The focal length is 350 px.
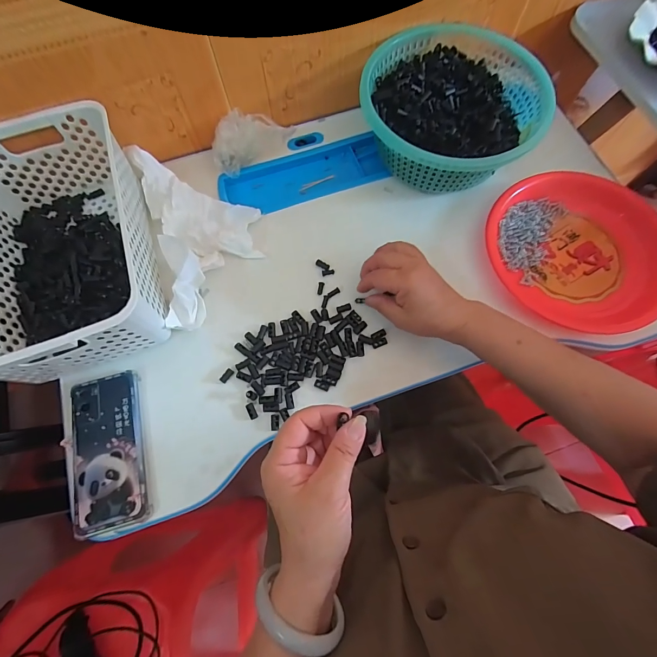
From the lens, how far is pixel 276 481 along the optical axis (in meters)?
0.24

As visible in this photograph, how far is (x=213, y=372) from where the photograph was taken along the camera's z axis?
0.42 m

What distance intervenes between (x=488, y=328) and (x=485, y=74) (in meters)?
0.41

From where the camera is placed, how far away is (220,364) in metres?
0.42

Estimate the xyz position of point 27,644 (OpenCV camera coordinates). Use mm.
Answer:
(-420, 442, 485)

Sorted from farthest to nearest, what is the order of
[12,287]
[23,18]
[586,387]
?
[12,287], [23,18], [586,387]

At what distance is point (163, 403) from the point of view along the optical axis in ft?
1.34

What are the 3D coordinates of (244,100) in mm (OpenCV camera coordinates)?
(-123, -334, 508)

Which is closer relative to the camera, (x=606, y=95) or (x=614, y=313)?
(x=614, y=313)

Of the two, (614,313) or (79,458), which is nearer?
(79,458)

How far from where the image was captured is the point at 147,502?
1.221 ft

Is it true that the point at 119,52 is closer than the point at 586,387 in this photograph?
No

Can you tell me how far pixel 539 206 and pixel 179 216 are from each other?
50.6 centimetres

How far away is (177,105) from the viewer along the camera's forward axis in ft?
1.59

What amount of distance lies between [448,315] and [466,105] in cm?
34.7

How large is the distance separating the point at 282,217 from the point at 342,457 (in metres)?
0.36

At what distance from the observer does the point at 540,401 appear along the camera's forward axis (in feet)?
1.17

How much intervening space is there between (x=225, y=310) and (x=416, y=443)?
311 mm

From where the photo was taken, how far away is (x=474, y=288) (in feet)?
1.43

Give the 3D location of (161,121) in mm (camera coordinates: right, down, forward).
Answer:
(-239, -296, 496)

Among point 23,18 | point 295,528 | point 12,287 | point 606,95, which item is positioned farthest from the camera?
point 606,95

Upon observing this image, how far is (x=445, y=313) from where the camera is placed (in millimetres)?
363

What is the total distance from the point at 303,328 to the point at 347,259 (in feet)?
0.38
